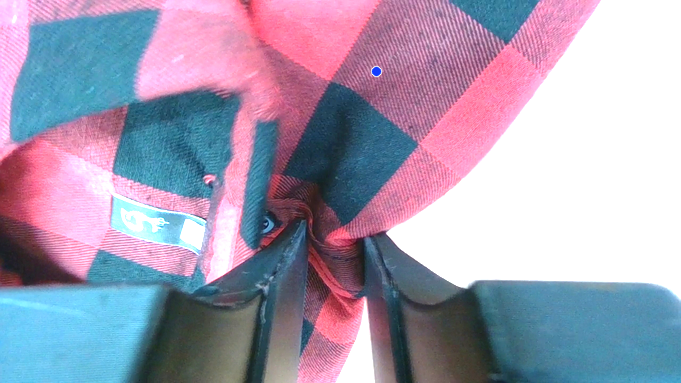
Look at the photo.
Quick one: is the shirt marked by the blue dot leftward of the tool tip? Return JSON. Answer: {"value": false}
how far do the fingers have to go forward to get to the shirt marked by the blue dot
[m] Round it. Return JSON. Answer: {"value_m": 0.02}
